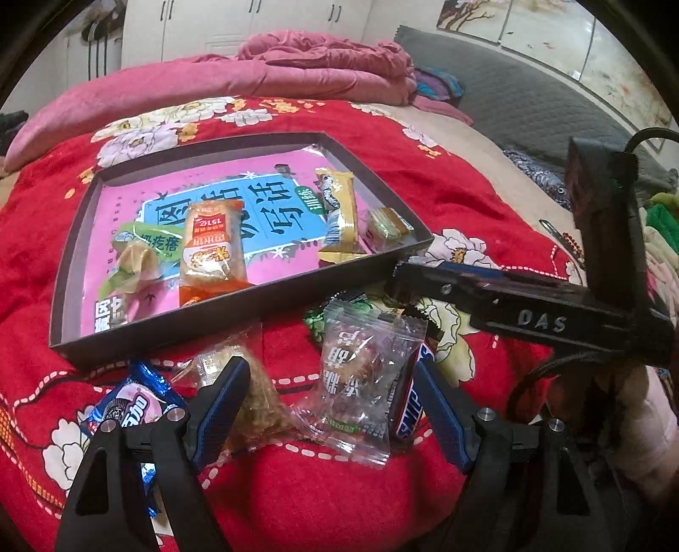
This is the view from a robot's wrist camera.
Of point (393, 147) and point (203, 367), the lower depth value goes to point (203, 367).
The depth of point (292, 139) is twelve inches.
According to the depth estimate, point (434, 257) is ten inches from the camera.
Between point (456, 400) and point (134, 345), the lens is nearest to point (456, 400).
